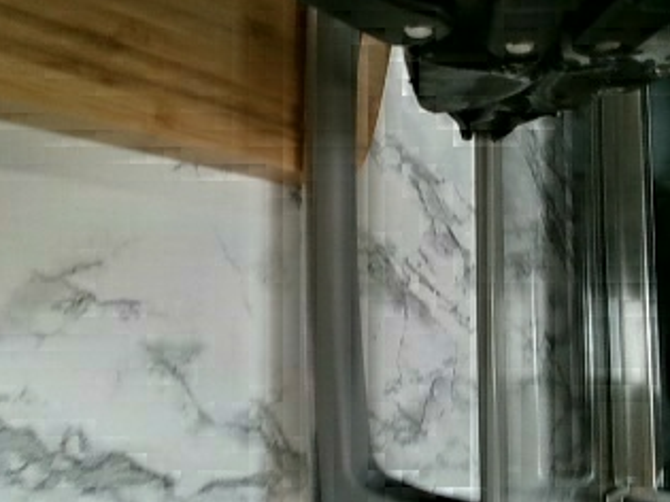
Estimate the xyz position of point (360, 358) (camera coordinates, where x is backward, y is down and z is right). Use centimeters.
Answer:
(-20.8, 3.4, 0.8)

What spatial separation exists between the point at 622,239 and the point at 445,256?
0.308 ft

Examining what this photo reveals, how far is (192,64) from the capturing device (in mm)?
196

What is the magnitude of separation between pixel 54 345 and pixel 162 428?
42 mm

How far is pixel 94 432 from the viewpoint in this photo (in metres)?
0.190

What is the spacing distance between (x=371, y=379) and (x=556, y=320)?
0.404ft

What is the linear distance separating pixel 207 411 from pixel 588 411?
20.1 centimetres

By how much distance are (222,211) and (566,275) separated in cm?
19.7

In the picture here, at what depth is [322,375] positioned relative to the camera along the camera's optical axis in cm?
20.1

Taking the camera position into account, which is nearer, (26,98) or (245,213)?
(26,98)

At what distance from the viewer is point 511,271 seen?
0.316 m

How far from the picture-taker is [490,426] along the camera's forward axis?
180 mm

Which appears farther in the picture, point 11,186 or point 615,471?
point 615,471

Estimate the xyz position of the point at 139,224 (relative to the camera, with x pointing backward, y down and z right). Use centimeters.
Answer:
(-20.2, -0.8, -5.9)

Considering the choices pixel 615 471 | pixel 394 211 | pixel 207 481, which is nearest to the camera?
pixel 207 481

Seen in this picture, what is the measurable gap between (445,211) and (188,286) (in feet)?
0.435

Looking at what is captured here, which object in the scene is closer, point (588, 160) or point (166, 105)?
point (166, 105)

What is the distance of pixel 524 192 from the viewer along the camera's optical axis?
32.3 cm

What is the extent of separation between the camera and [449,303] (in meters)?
0.294

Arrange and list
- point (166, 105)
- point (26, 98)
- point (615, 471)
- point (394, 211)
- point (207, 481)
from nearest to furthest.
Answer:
point (26, 98), point (166, 105), point (207, 481), point (394, 211), point (615, 471)

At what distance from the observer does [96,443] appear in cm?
19.1

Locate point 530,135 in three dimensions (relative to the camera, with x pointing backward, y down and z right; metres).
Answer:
(-0.329, -0.059, 0.100)

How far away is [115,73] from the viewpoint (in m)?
0.181
